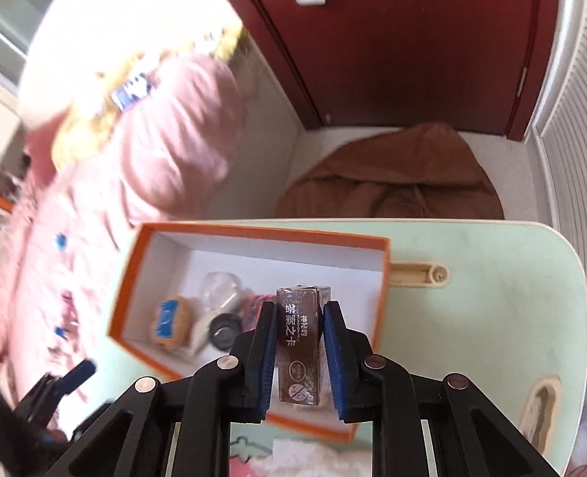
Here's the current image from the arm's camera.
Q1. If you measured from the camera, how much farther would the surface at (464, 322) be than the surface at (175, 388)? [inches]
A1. 4.2 in

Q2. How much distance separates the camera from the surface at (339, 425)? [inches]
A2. 5.3 in

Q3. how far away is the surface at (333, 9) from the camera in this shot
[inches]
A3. 18.6 in

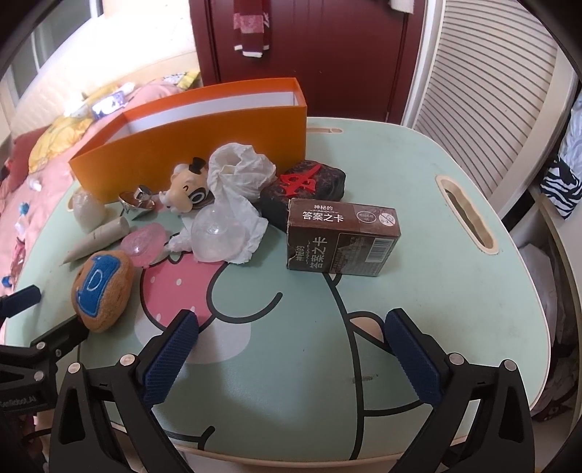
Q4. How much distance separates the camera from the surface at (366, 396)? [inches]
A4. 3.5 in

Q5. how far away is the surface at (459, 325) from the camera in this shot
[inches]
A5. 4.2 in

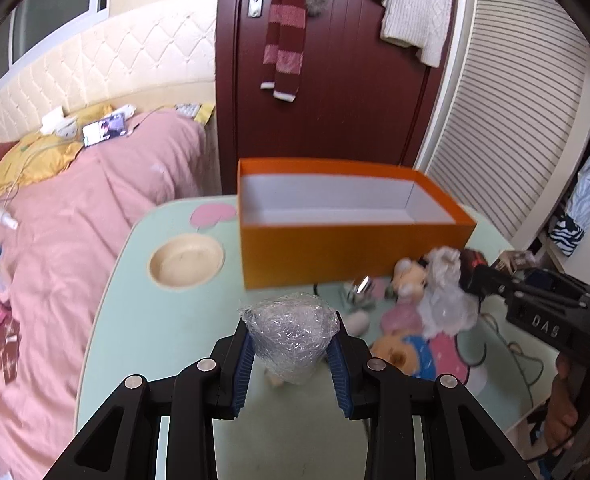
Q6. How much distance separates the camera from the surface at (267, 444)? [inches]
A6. 4.4 in

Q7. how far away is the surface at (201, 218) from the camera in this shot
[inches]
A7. 10.9 in

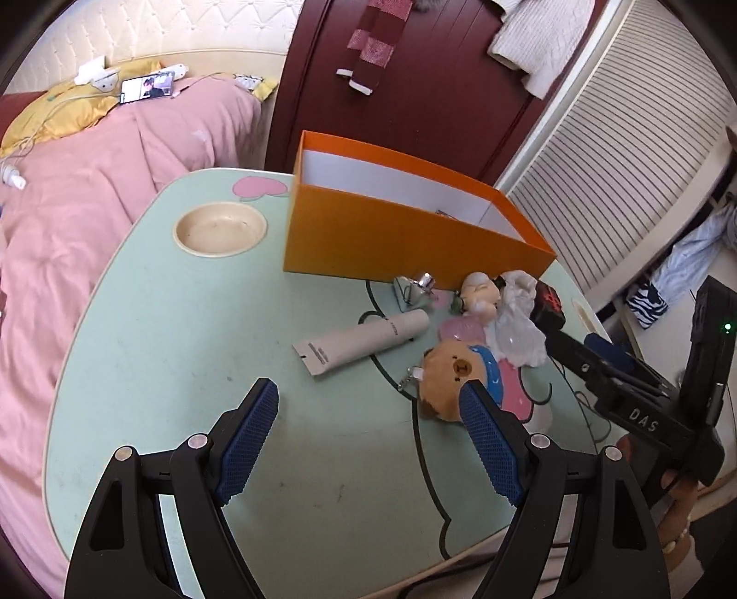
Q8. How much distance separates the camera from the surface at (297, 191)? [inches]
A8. 5.7 in

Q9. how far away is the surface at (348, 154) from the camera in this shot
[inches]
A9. 9.6 in

